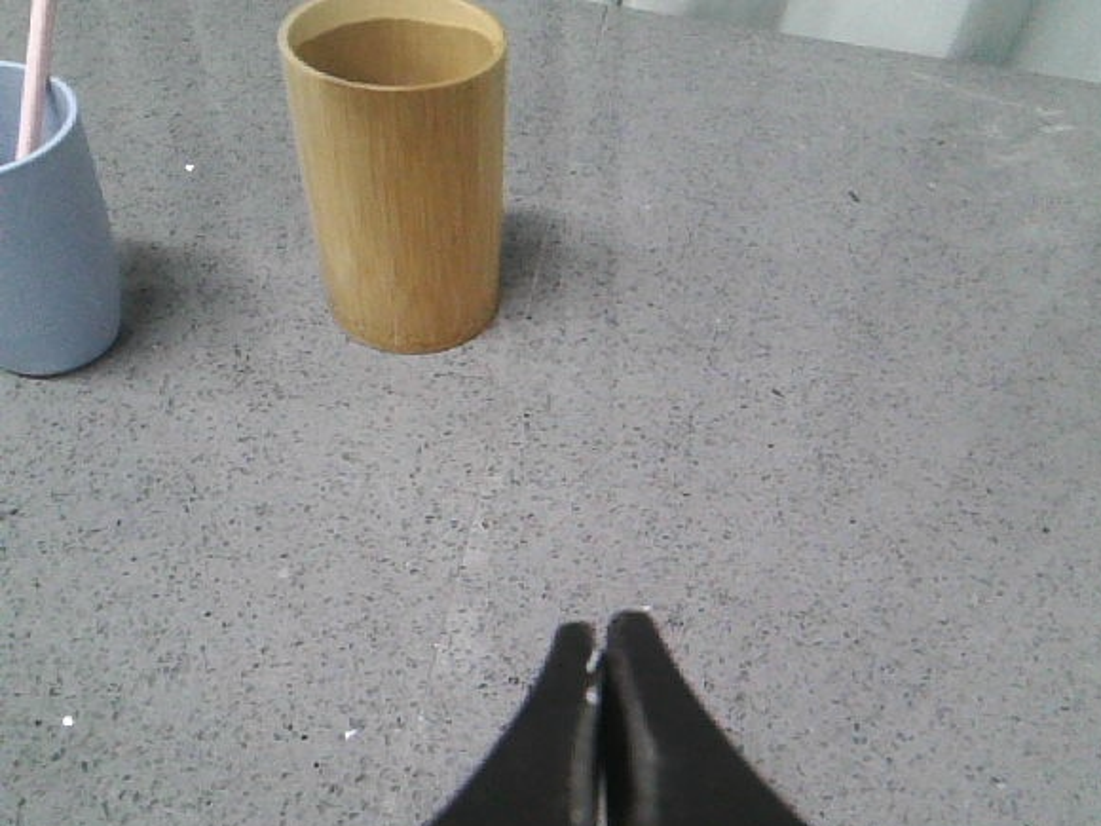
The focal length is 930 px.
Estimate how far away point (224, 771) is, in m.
0.293
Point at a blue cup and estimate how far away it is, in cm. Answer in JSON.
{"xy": [61, 302], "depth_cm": 36.2}
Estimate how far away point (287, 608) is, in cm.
33.1
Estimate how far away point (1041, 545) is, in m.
0.385
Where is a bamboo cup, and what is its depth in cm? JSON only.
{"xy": [441, 122], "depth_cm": 34.5}
